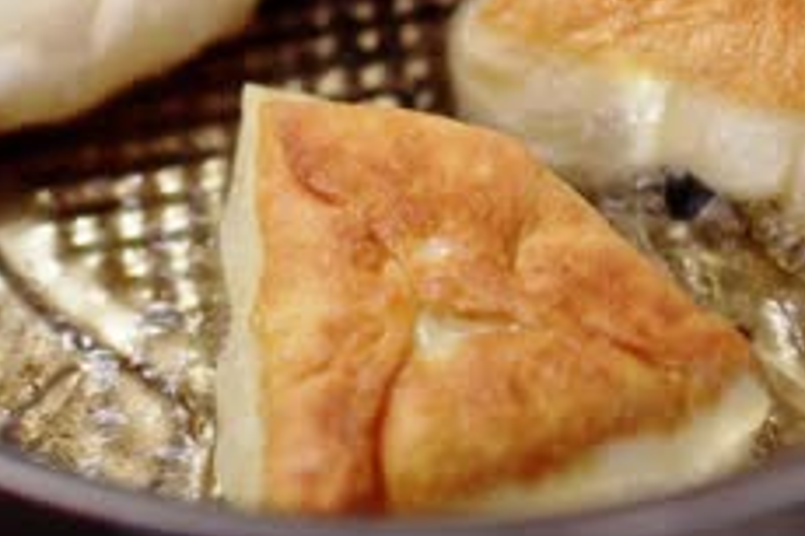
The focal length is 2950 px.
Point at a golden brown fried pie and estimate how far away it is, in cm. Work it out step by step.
Pixel: (449, 327)
Edges: (225, 243), (750, 439)
Size in pixels = sqrt((750 - 225)^2 + (439 - 243)^2) = 560 px
Physical size ≈ 7.1 cm
Depth = focal length * physical size / size in pixels = 2950 * 7.1 / 560 = 37.4 cm
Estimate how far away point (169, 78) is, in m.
0.432
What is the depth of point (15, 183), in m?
0.421
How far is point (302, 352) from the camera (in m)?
0.371
